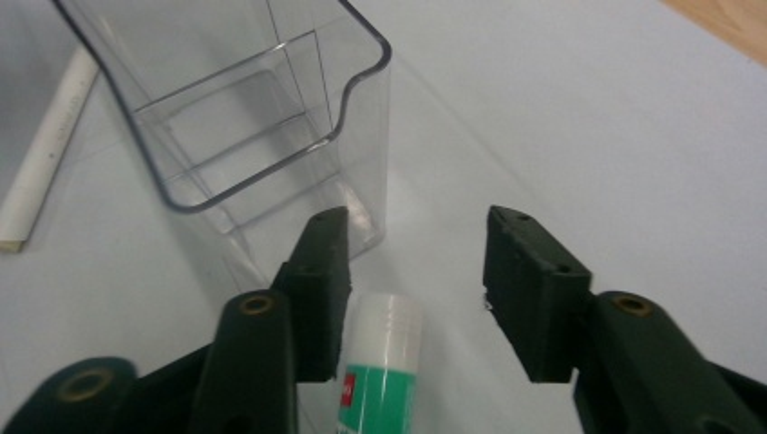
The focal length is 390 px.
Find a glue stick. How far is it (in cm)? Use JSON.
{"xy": [382, 360], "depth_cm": 13.1}
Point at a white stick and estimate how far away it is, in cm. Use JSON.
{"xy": [24, 198], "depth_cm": 17.8}
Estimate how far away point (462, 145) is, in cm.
20.0
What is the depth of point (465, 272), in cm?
17.0
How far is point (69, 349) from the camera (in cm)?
15.8
